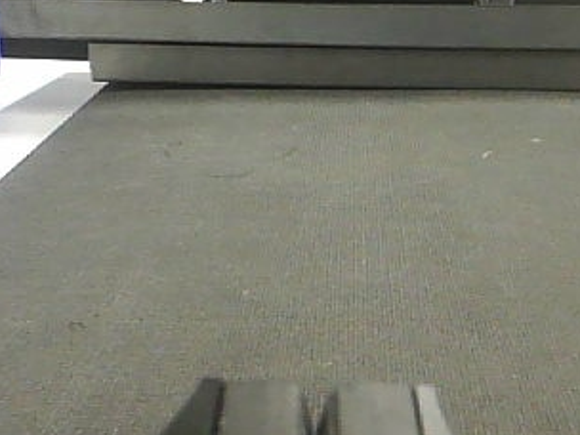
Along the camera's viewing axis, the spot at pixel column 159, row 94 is 989 mm out.
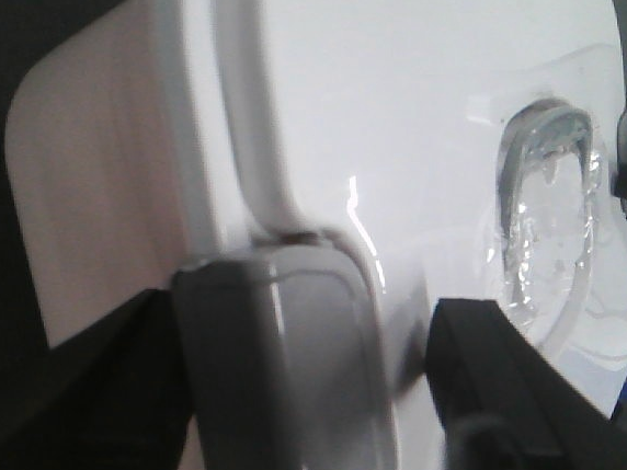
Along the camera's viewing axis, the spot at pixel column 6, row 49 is 211 mm out.
